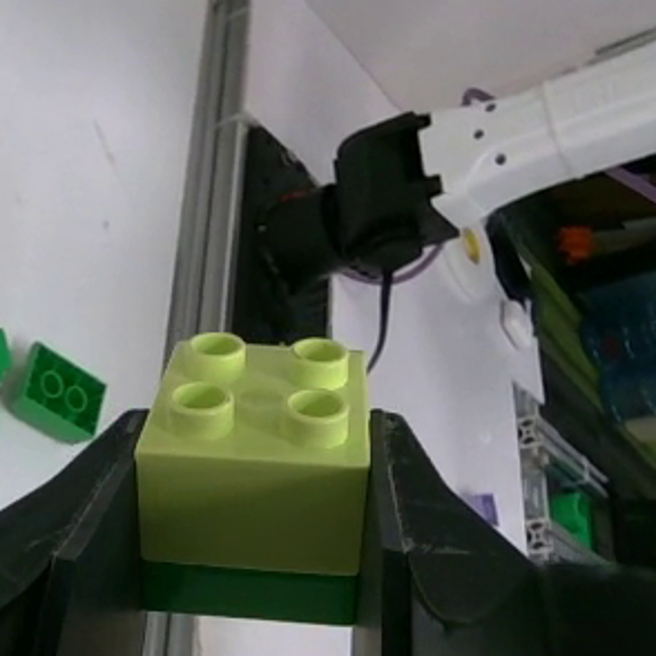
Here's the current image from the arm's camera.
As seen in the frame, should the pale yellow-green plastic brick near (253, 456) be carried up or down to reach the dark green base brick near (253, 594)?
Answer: down
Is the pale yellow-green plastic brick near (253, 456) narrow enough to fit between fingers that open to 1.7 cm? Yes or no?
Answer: No.
